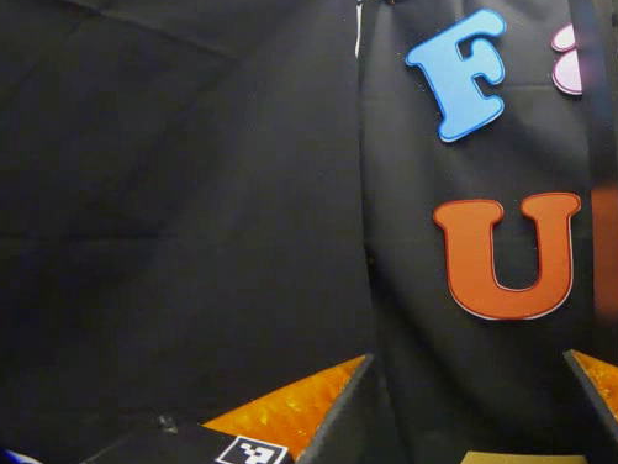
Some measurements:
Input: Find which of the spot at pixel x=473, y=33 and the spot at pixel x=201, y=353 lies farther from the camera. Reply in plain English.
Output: The spot at pixel x=473, y=33 lies farther out.
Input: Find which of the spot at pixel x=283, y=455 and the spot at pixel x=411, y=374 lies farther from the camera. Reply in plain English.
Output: The spot at pixel x=411, y=374 lies farther out.
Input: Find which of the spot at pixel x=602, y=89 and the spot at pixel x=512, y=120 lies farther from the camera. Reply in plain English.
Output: The spot at pixel x=512, y=120 lies farther out.
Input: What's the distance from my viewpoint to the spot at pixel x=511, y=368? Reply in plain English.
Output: About 74.0 centimeters from the camera.
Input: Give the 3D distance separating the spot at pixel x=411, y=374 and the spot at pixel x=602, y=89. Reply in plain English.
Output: Estimated: 81.9 centimeters.
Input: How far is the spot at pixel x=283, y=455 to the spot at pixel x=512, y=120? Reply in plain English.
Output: Around 82.3 centimeters, point to point.
